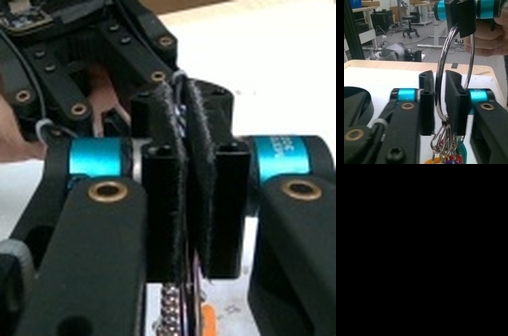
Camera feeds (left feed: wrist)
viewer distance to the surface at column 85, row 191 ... 7 centimetres.
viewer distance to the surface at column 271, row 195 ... 8 centimetres.
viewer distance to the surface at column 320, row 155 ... 9 centimetres.
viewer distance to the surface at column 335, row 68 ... 52 centimetres.
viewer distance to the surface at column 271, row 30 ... 60 centimetres.
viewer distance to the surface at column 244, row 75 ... 51 centimetres.
